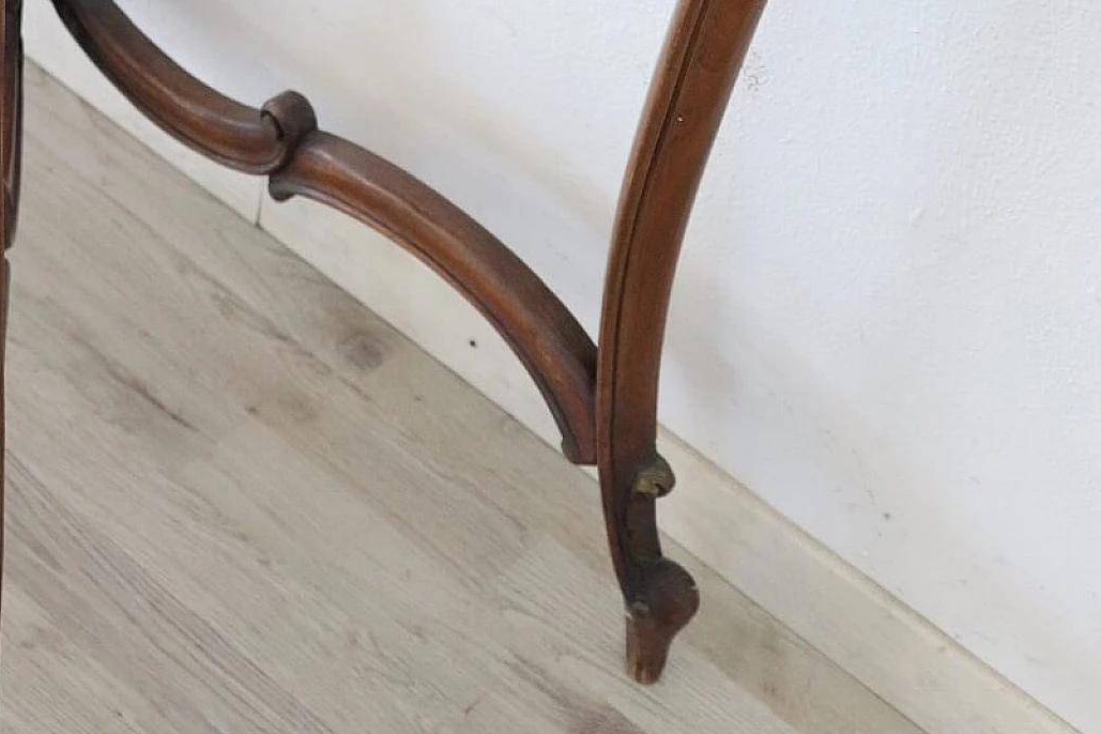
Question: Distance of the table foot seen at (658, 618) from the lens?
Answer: Estimated at 6 ft.

